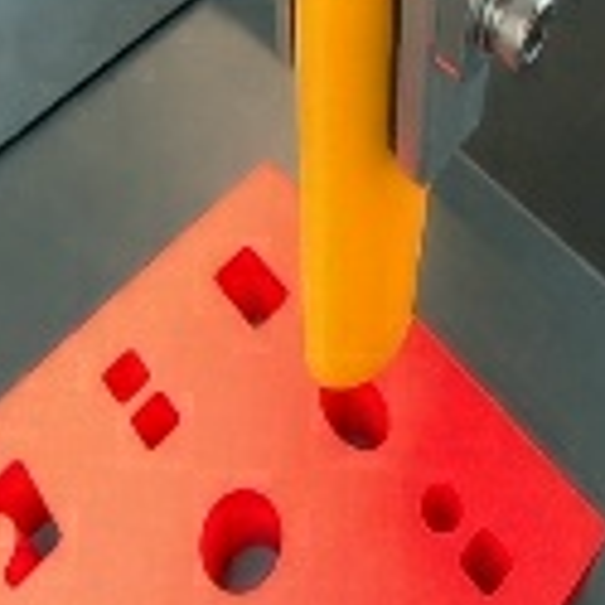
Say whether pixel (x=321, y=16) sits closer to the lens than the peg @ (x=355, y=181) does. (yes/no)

Yes.

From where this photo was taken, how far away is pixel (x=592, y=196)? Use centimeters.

Roughly 41.7 cm from the viewpoint.

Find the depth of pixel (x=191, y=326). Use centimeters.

It's roughly 37.9 cm from the lens.

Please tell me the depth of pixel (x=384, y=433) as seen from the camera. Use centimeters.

36.3 cm or so.

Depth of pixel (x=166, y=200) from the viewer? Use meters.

0.479 m or so.

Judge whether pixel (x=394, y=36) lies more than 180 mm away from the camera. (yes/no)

No.

